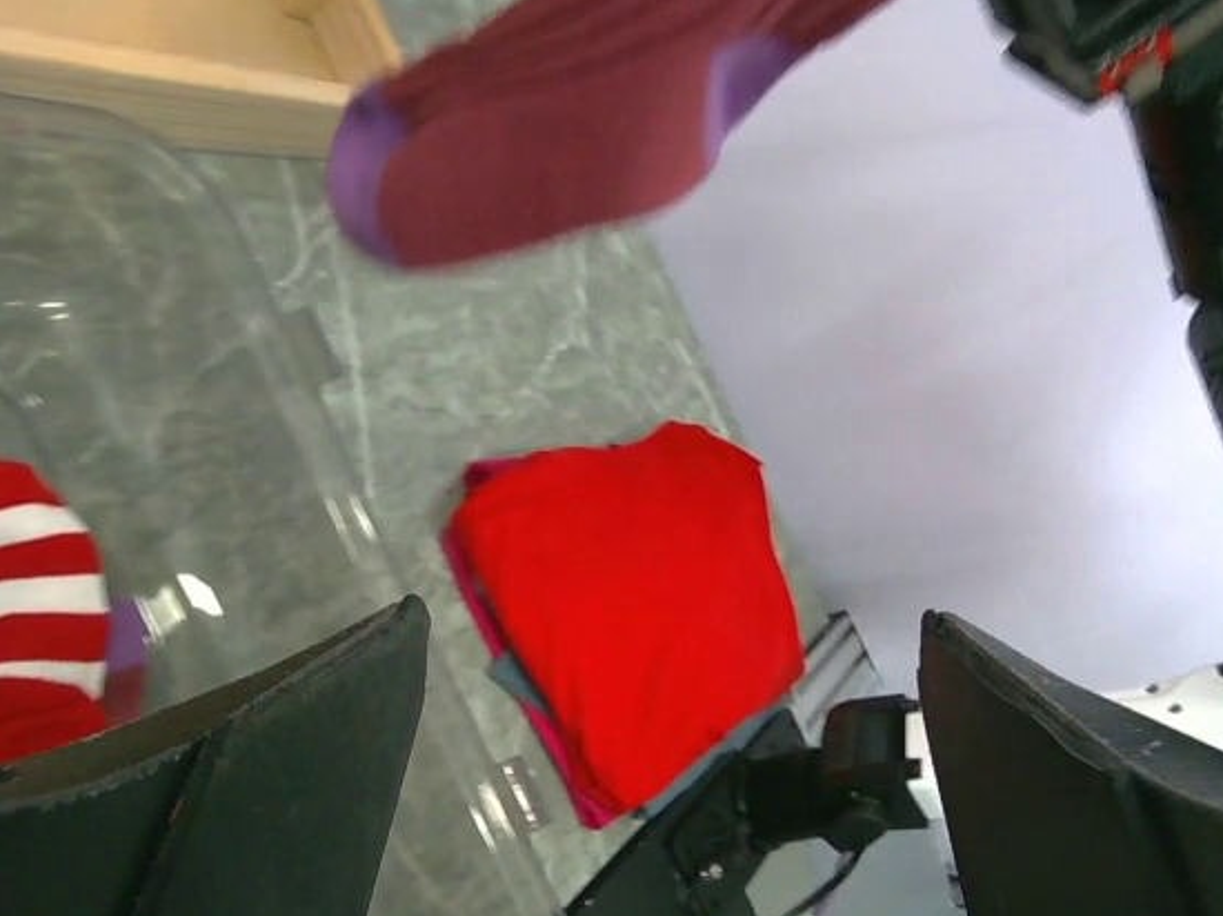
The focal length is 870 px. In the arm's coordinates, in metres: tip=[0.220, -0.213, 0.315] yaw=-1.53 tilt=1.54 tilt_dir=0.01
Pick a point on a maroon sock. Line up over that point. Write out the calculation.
Maroon sock: pixel (588, 105)
Spot straight below the gripper: (17, 888)
Error right in the image: about -0.023 m, ignoring height (the point only appears right of the landing spot because of the viewpoint)
Error up in the image: about 0.165 m
Image right, in the arm's axes = (cos(yaw), sin(yaw)) = (cos(-1.53), sin(-1.53)) = (0.041, -0.999)
Image up, in the arm's axes = (-sin(yaw), cos(yaw)) = (0.999, 0.041)
Move = error right * image right + error up * image up = -0.023 * (0.041, -0.999) + 0.165 * (0.999, 0.041) = (0.164, 0.030) m
Target = tip + move = (0.220, -0.213) + (0.164, 0.030) = (0.384, -0.183) m
Distance to move = sqrt(0.164^2 + 0.030^2) = 0.167 m
Lined up to begin with (within 0.02 m)? 0.167 >= 0.02, so no
